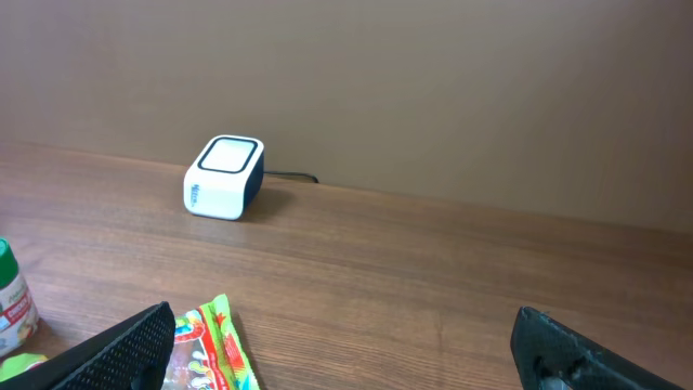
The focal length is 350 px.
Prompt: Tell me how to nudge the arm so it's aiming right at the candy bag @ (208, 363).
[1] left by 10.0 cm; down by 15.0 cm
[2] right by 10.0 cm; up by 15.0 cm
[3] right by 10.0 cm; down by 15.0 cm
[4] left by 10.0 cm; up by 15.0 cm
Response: 1

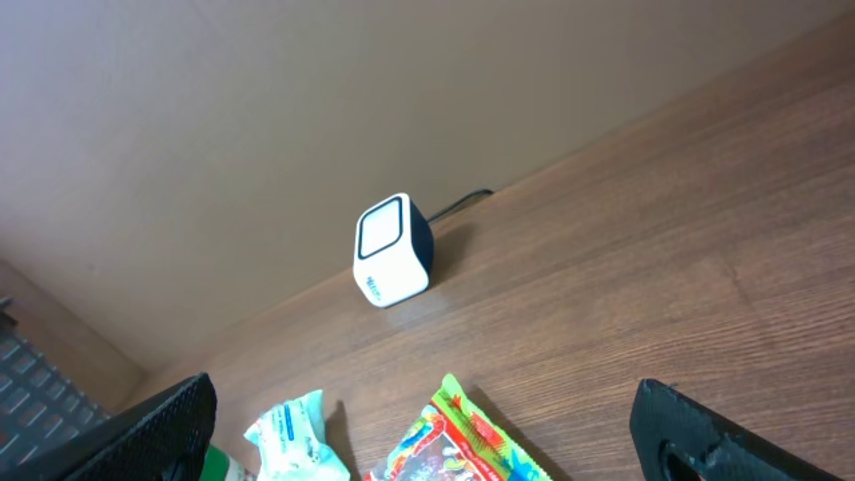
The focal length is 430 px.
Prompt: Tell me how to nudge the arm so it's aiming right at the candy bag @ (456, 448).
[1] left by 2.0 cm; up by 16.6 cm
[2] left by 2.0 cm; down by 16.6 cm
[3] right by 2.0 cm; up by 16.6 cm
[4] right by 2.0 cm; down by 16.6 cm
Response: 4

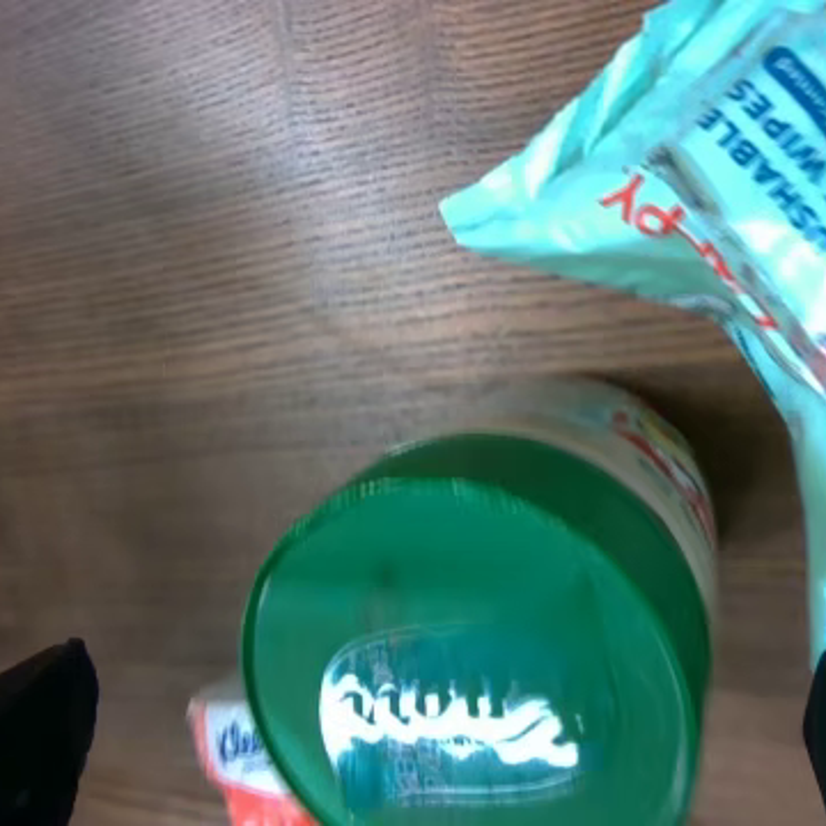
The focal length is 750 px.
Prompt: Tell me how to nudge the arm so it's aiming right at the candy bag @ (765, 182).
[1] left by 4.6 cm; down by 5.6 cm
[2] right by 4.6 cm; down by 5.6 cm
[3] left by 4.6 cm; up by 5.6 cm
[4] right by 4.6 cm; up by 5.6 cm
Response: 4

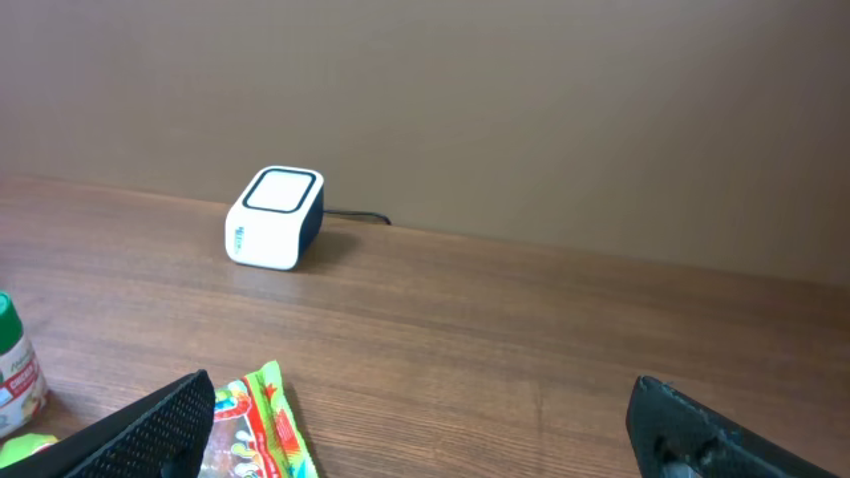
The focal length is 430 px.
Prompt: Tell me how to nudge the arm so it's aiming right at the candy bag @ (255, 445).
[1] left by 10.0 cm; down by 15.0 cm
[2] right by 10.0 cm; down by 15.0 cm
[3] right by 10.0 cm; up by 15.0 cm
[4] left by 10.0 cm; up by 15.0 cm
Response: 1

